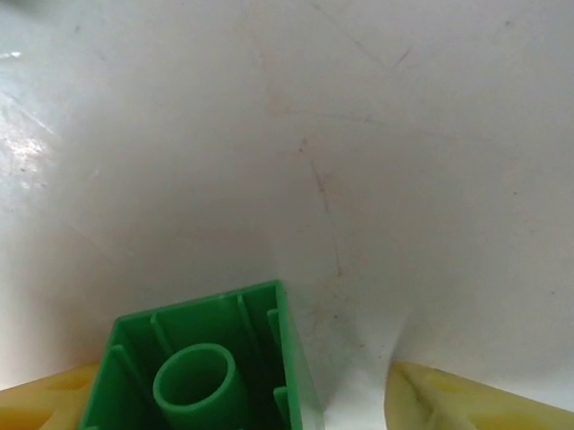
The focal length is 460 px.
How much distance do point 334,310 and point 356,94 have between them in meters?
0.040

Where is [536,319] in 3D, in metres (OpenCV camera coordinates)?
(0.048, 0.020, 0.092)

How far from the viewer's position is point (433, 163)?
0.074 m

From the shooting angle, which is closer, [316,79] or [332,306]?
[316,79]

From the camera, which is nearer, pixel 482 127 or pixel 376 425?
pixel 482 127

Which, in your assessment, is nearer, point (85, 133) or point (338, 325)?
point (85, 133)

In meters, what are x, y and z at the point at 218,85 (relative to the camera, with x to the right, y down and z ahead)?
(-0.010, -0.018, 0.065)

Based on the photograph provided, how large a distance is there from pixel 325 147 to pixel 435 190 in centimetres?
2.0

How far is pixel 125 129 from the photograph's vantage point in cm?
6.6

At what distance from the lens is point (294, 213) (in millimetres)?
76

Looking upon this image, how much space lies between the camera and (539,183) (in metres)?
0.078

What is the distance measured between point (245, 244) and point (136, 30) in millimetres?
37

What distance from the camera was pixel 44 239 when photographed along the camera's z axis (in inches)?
2.89

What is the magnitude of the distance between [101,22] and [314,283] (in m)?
0.053

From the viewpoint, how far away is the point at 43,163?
6.7 centimetres

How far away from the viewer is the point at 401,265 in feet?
0.272

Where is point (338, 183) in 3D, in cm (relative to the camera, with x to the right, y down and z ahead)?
(0.8, -0.5, 7.4)

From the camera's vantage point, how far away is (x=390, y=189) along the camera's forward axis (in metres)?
0.075

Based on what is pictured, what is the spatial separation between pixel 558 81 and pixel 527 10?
12 mm

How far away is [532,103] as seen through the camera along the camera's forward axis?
2.79 inches

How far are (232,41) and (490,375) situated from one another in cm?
8.4
